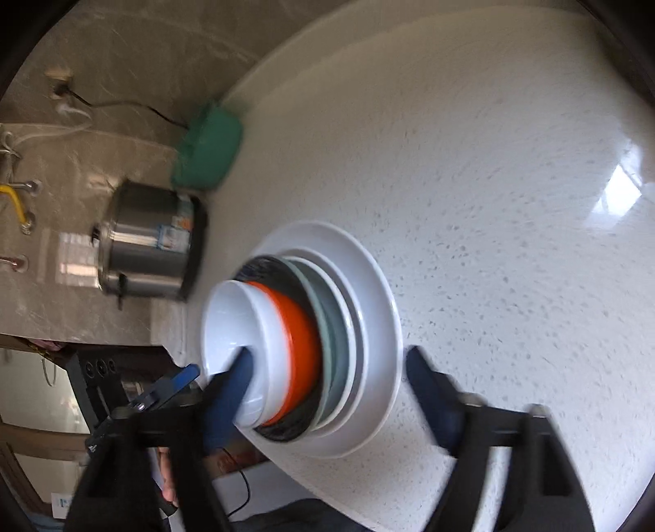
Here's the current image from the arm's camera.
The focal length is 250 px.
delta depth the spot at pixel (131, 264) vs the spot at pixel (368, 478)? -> My estimate is 16.9 cm.
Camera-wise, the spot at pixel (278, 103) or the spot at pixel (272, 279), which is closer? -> The spot at pixel (272, 279) is in front.
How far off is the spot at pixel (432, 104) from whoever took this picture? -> I'd estimate 15.3 cm.
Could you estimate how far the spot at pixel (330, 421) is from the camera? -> Its depth is about 14.6 cm.
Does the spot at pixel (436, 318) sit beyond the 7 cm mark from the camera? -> Yes
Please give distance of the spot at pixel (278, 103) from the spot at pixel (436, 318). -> Roughly 37.8 cm in a straight line.
